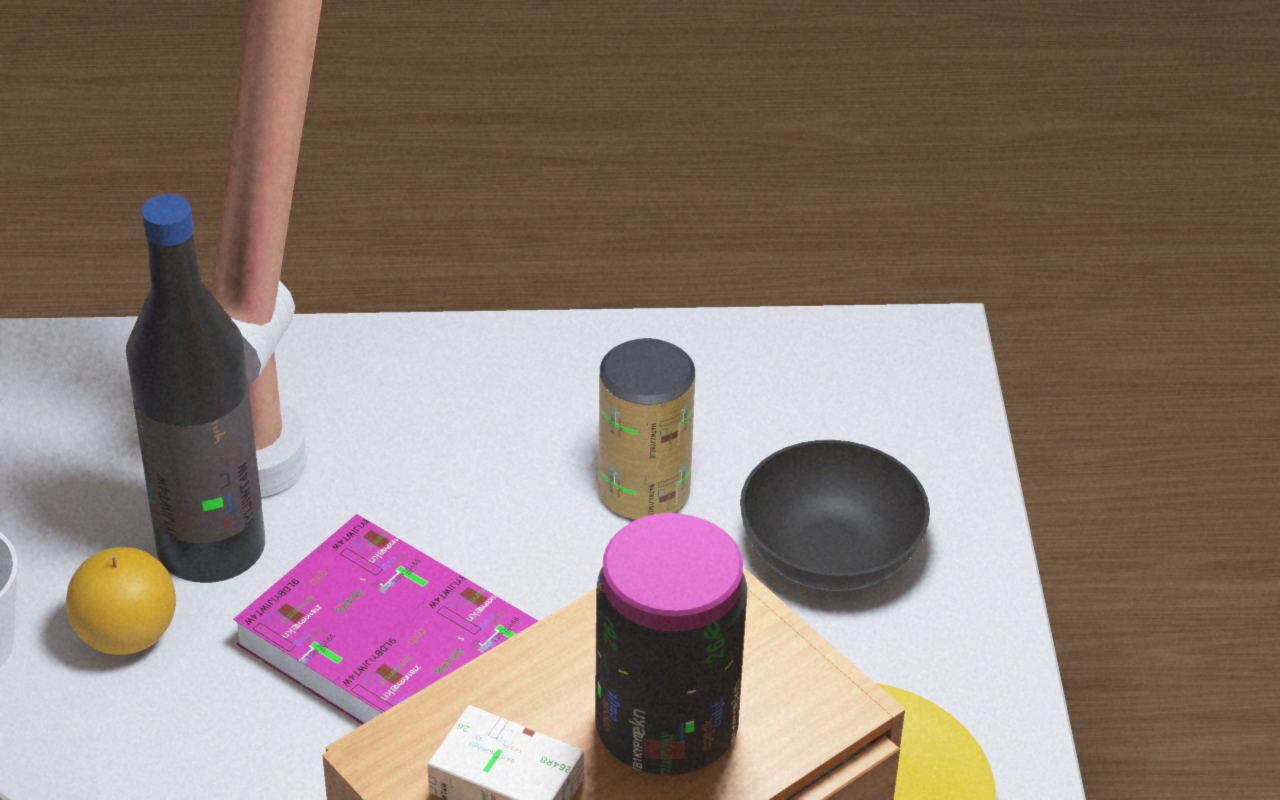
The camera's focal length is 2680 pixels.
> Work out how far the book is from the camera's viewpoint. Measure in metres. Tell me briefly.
1.79 metres.
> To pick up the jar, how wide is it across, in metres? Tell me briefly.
Around 0.07 metres, I'd say.
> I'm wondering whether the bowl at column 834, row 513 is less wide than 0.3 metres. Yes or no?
Yes
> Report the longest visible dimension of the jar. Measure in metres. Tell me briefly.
Maybe 0.14 metres.
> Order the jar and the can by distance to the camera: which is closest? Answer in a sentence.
That's the jar.
